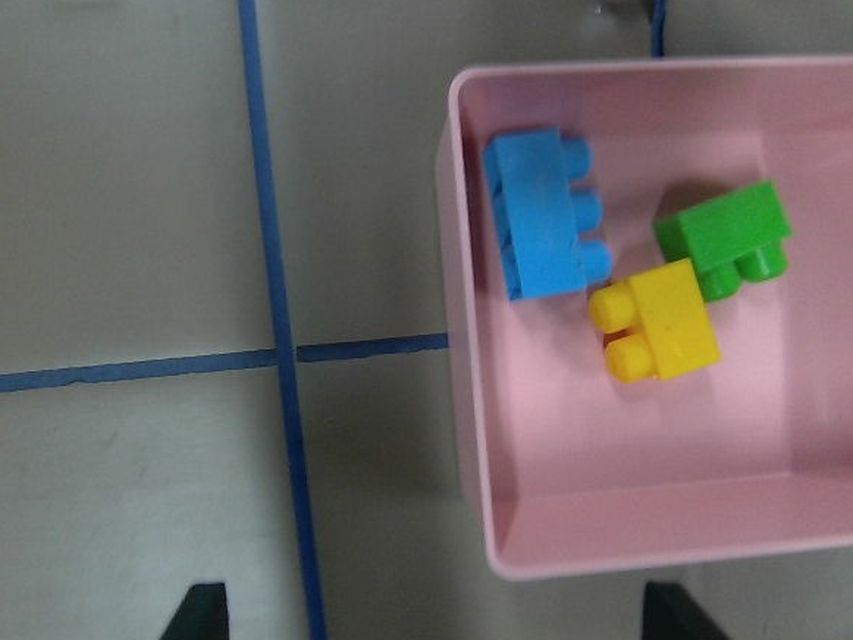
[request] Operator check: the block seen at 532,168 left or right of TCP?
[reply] right
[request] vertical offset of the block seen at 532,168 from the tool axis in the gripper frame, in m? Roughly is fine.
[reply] 0.13 up
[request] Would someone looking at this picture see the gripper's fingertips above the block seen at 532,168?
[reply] no
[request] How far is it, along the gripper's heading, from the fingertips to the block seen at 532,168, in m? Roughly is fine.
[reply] 0.24
